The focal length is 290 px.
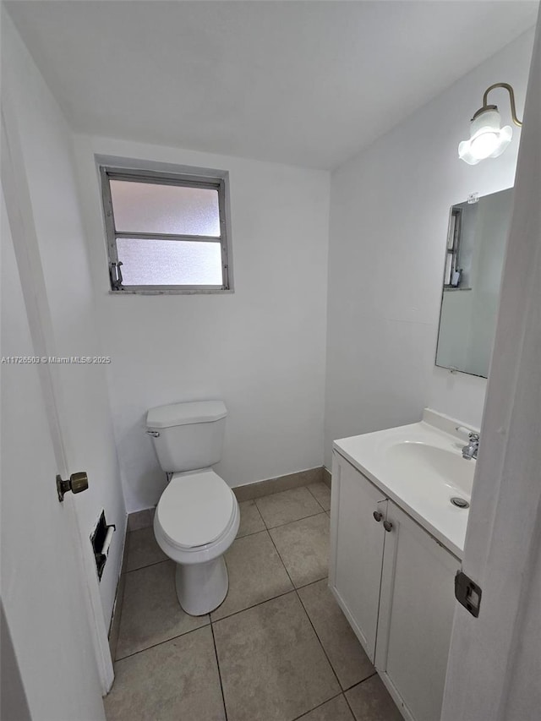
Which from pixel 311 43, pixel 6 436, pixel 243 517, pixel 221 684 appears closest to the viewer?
pixel 6 436

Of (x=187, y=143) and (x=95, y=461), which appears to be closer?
(x=95, y=461)

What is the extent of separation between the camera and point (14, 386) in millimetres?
479

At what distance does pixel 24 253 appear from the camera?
0.70 m

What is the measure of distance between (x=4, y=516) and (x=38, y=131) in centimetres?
116

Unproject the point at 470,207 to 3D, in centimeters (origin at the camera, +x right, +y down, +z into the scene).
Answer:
(76, -58, 110)

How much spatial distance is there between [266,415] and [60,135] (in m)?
1.77

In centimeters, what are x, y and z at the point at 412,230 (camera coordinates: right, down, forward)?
(66, -60, 135)

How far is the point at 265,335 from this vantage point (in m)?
1.92

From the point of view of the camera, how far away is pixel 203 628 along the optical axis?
1.29m

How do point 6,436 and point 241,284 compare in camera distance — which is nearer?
point 6,436

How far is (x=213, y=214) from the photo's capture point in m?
1.79

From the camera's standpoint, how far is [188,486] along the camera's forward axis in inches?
61.6

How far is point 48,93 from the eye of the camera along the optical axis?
3.56ft

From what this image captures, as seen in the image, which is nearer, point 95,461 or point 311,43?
point 311,43

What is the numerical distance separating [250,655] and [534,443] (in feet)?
4.77

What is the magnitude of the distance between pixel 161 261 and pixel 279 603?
1.91 m

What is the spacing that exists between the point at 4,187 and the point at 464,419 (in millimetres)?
1600

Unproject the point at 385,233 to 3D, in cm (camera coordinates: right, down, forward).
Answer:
(59, -65, 150)

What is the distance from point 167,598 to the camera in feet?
4.70

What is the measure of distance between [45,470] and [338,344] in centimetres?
168

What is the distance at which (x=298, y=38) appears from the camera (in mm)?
917

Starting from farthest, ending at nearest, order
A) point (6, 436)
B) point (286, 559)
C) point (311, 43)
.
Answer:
point (286, 559) → point (311, 43) → point (6, 436)
